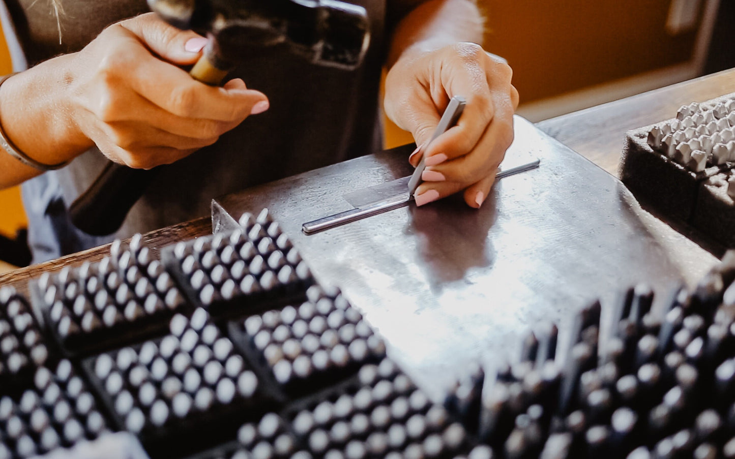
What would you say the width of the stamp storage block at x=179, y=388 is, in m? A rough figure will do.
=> 0.08
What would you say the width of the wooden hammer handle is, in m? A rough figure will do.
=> 0.03
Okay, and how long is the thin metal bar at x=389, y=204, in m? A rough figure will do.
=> 0.14
